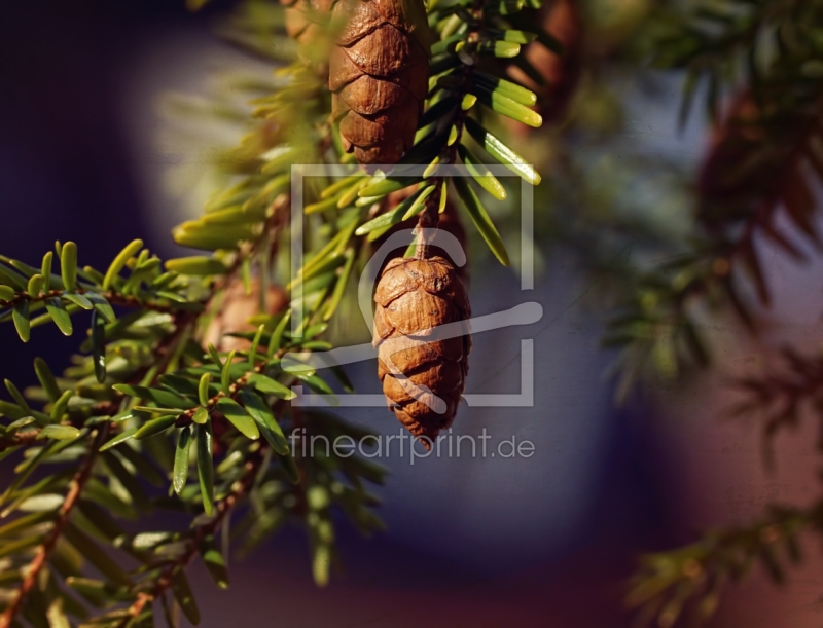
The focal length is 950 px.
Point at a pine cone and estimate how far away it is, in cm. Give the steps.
Location: (408, 349)
Edges: (417, 259), (427, 448)
Size in pixels = sqrt((427 - 417)^2 + (448 - 259)^2) = 189 px
True size: about 2.2 cm
Distance from the camera = focal length * true size / size in pixels = 950 * 2.2 / 189 = 11.1 cm
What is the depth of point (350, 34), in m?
0.112
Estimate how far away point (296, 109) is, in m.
0.138
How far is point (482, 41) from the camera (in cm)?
12.1
